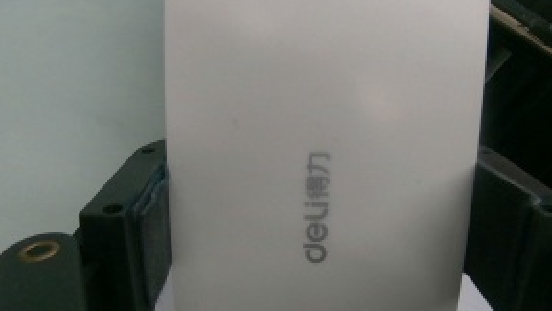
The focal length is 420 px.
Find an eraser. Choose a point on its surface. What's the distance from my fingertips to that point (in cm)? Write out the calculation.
Where the fingertips would meet: at (310, 179), depth ~ 11.2 cm
Eraser: at (322, 118), depth ~ 8.4 cm
Ahead = object depth - fingertip depth = 8.4 - 11.2 = -2.8 cm
Right of the fingertips ~ 0.0 cm
Down from the fingertips ~ -1.4 cm
Distance = sqrt(ahead**2 + right**2 + down**2) = sqrt((-2.8)**2 + 0.0**2 + (-1.4)**2) = 3.1 cm
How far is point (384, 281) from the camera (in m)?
0.088
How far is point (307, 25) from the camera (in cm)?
8.3
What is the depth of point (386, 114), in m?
0.084
